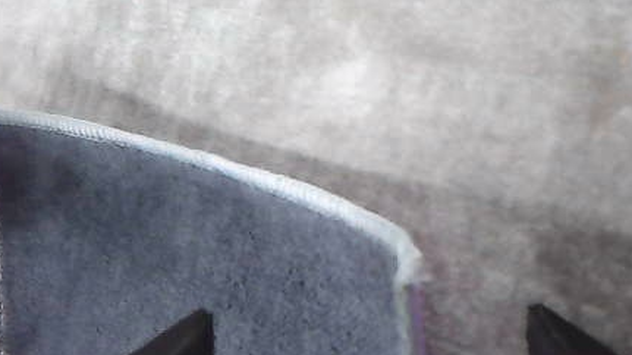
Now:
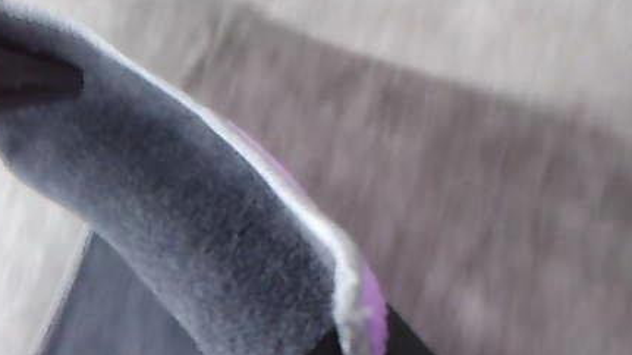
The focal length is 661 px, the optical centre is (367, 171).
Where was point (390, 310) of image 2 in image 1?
on the gripper
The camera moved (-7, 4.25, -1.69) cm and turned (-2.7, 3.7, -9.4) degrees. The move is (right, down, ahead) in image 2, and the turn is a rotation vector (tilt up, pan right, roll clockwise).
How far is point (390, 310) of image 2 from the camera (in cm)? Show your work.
In image 1: it moves with the camera, so can't triangulate
Depth ~ 12.5 cm
